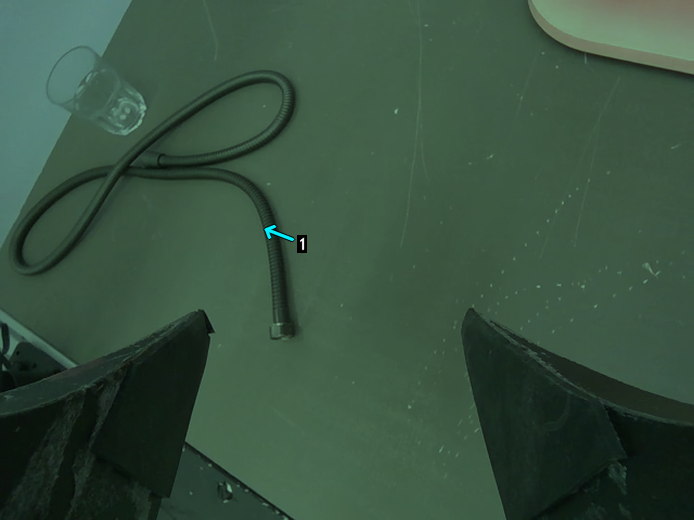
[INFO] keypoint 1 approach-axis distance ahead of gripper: 24 centimeters
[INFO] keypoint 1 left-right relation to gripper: left
